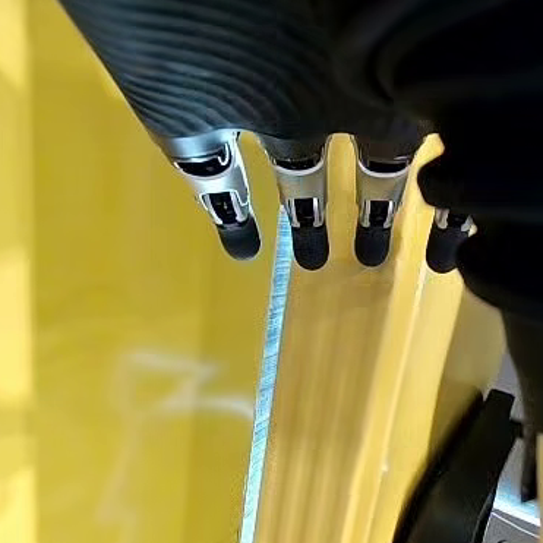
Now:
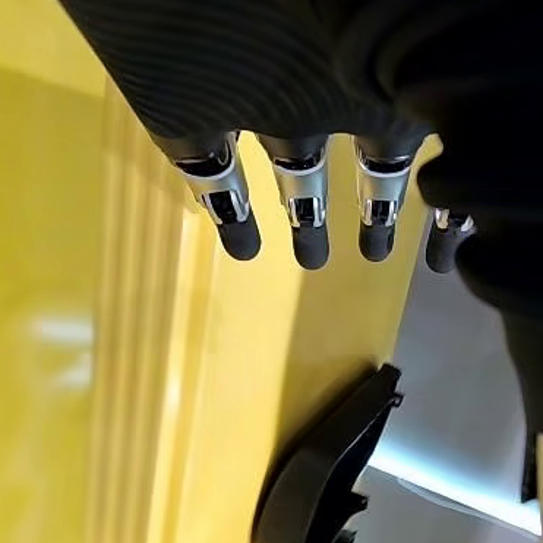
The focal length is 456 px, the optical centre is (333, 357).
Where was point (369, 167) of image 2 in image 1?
on the gripper
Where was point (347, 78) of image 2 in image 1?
on the gripper
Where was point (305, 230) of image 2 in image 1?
on the gripper
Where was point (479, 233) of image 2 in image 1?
on the gripper
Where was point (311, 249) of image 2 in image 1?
on the gripper
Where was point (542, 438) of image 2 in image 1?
on the gripper
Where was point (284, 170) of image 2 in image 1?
on the gripper
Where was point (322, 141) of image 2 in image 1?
on the gripper
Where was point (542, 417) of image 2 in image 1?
on the gripper
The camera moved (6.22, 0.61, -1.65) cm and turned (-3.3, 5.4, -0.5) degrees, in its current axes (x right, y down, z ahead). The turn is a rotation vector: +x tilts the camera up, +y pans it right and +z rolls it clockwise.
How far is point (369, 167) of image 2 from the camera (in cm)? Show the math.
In image 1: it moves with the camera, so can't triangulate
Depth ≈ 14.1 cm
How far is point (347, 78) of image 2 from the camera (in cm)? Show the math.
In image 1: it moves with the camera, so can't triangulate
Depth ≈ 6.4 cm
